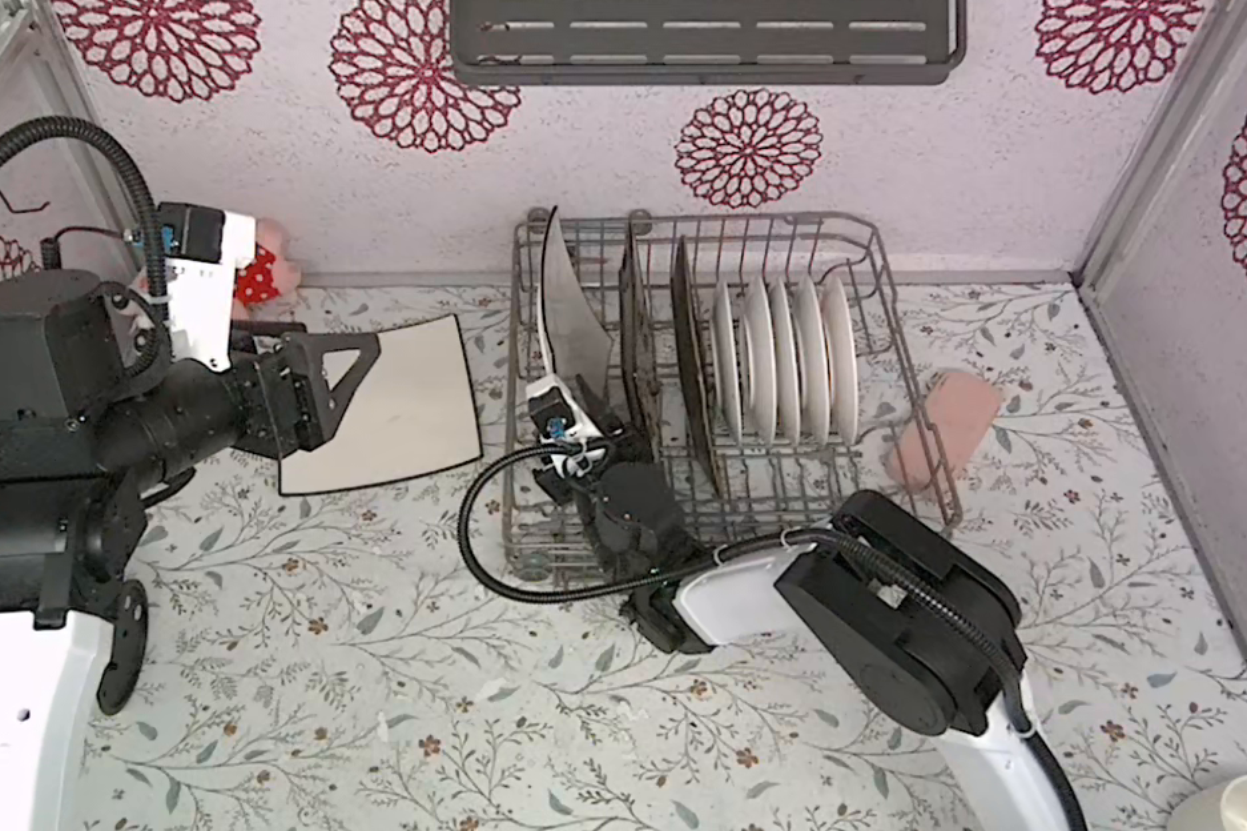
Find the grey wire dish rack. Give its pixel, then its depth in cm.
(749, 442), 107.7 cm
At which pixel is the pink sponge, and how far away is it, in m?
(960, 406), 1.096 m
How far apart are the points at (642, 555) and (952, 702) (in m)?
0.28
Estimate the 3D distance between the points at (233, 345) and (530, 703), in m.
0.48
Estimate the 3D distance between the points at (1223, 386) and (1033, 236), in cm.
29.8
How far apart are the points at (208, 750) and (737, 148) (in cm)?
83.0
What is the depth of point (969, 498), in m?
1.04
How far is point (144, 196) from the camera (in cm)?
51.4
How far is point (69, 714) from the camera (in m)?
0.43
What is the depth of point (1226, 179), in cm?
104.1
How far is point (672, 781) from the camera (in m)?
0.85
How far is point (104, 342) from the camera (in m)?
0.49
